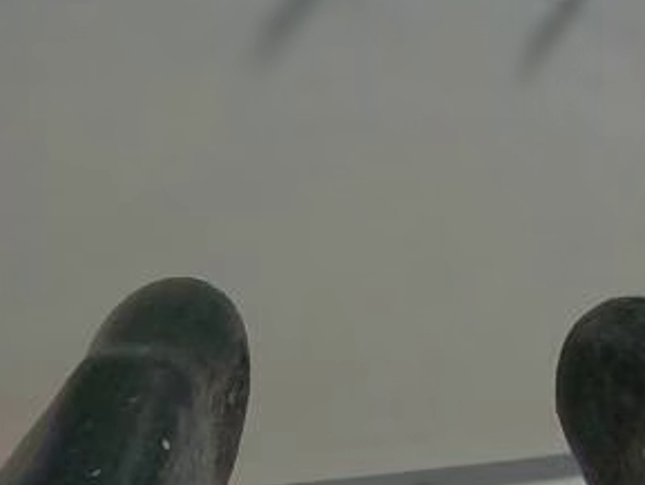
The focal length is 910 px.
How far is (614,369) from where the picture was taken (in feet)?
0.295

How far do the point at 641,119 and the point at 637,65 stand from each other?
0.013 m

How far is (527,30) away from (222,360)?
13.1 centimetres

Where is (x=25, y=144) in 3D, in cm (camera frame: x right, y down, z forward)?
(-5.6, -1.9, 17.3)

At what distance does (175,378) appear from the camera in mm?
77

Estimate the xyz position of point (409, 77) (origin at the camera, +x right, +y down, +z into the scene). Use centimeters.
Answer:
(1.8, -3.5, 19.1)

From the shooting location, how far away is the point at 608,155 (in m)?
0.213

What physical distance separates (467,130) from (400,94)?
0.018 m

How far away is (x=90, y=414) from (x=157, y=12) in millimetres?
116

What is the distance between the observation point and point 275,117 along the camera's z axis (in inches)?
7.31

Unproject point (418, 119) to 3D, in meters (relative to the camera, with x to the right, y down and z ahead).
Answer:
(0.021, -0.026, 0.195)

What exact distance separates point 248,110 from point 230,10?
0.020 meters

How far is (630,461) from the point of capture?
0.087 metres

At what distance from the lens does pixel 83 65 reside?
0.171 meters

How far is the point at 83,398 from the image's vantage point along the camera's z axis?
0.073m

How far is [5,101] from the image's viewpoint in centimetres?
16.9

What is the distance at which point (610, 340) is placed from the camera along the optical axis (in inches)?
3.65

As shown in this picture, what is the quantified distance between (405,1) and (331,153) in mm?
34
